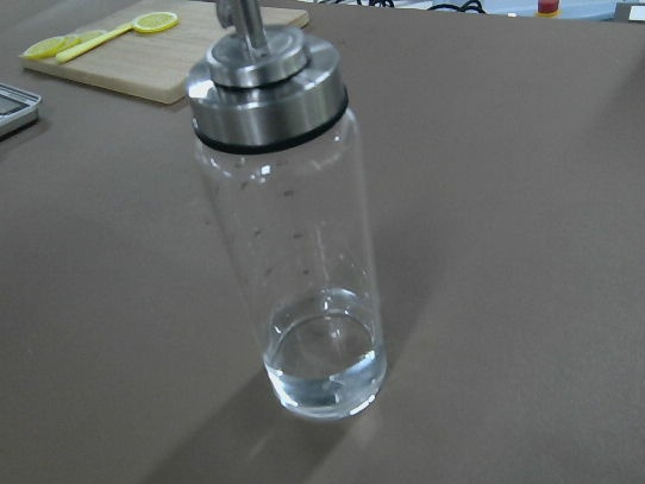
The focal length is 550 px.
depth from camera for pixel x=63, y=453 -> 27.2 cm
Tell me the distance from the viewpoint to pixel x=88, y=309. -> 35.2 cm
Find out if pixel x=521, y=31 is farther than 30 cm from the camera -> Yes
